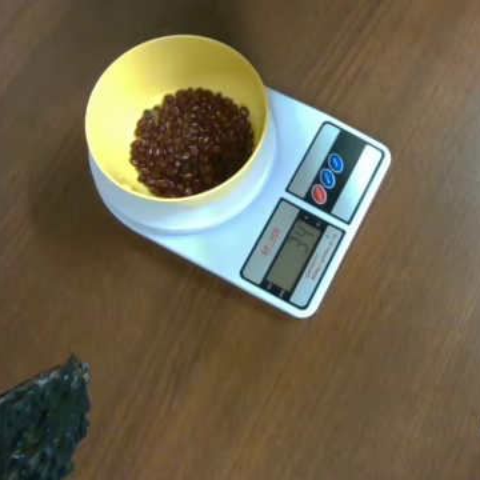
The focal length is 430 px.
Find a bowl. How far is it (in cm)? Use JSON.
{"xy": [178, 62], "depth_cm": 31.0}
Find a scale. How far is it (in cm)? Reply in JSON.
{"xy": [270, 238], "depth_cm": 32.4}
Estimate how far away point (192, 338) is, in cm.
32.9
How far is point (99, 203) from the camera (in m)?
0.358
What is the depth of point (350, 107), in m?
0.374
